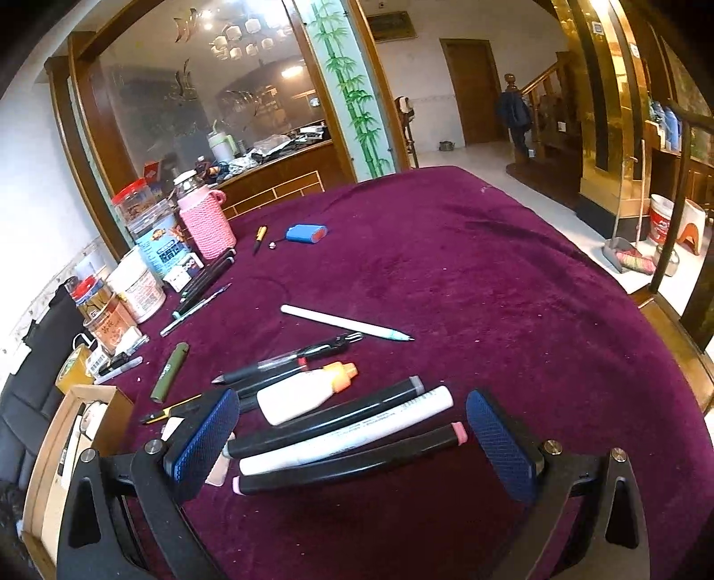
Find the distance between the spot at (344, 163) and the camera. 106.4 centimeters
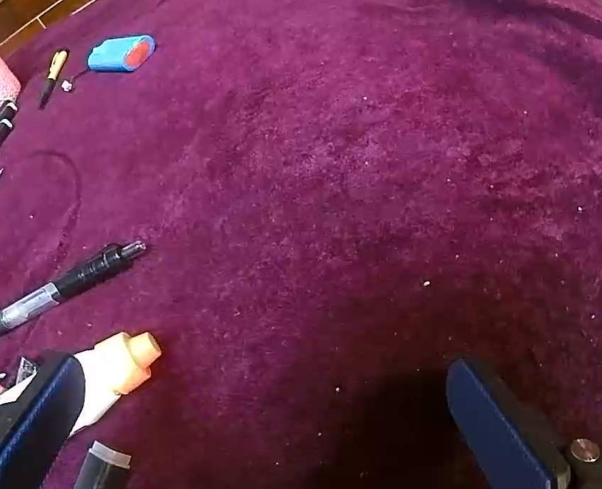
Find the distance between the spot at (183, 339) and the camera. 15.5 centimeters
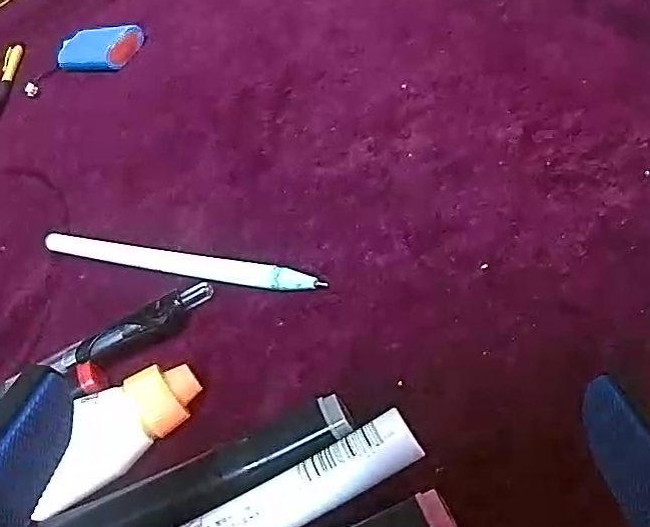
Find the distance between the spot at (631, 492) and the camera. 8.8 centimeters
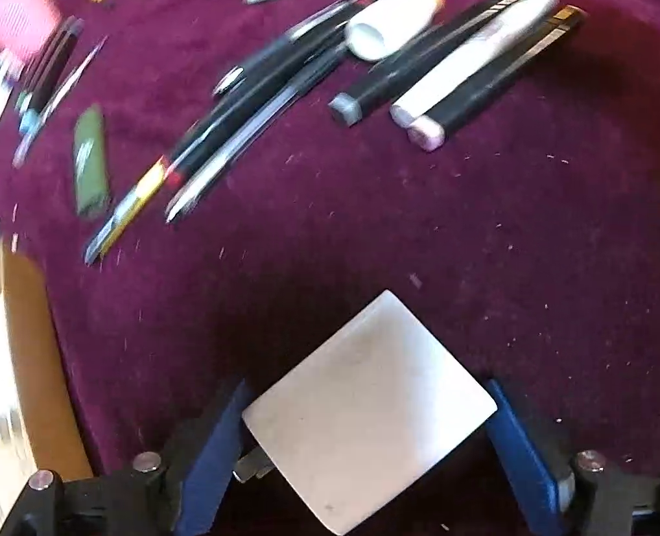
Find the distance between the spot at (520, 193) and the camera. 14.1 centimeters
